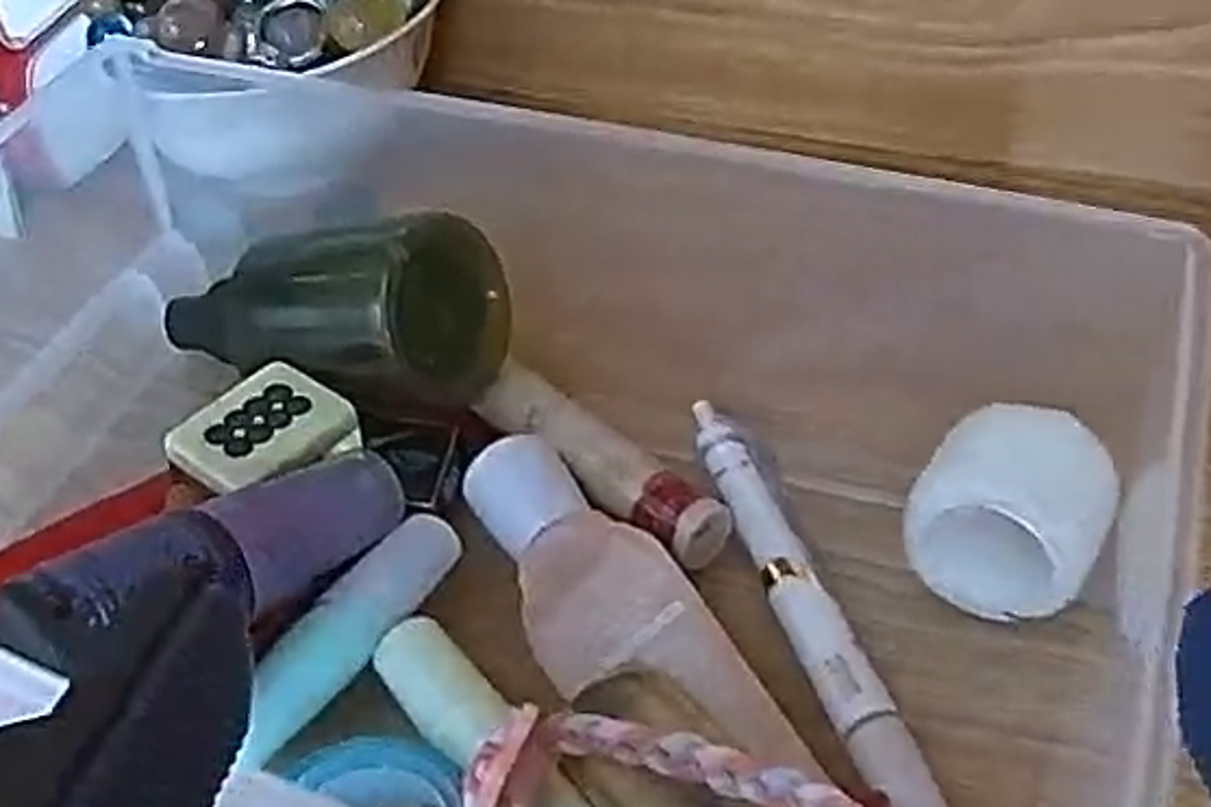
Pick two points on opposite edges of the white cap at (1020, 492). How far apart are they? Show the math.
Actual span ≈ 4.4 cm
Edge pixels: (962, 610), (1062, 409)
Span in the image = √((1062 - 962)² + (610 - 409)²) = 225 px
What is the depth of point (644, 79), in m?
0.416
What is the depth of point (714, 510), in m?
0.266
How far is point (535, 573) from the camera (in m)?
0.252
